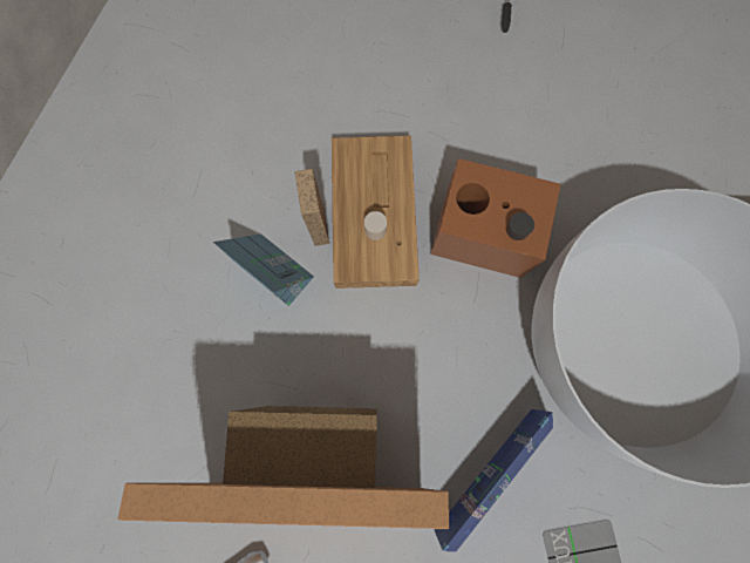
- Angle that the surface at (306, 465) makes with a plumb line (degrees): 90
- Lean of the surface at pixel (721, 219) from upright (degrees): 3
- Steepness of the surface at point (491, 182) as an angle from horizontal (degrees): 0
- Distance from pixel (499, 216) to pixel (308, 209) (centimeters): 14.1
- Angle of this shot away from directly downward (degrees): 13
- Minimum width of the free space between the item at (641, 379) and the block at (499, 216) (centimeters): 0.7
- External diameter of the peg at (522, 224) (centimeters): 1.8
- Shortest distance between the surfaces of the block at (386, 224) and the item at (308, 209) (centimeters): 0.4
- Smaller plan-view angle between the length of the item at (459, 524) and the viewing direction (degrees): 43
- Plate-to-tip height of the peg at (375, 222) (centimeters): 1.8
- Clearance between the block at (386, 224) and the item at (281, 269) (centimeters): 1.8
